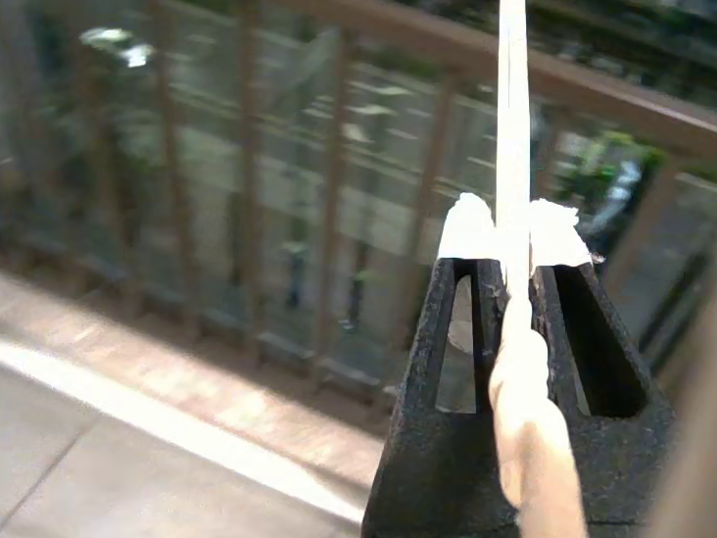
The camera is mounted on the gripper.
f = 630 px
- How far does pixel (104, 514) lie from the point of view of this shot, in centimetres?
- 132.7 centimetres
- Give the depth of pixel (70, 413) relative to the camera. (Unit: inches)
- 57.0 inches
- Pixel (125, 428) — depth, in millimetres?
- 1423 millimetres
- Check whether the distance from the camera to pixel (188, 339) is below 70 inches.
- yep
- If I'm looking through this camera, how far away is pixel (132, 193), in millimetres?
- 1076 millimetres
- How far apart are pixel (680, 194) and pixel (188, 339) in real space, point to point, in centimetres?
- 93.9 centimetres
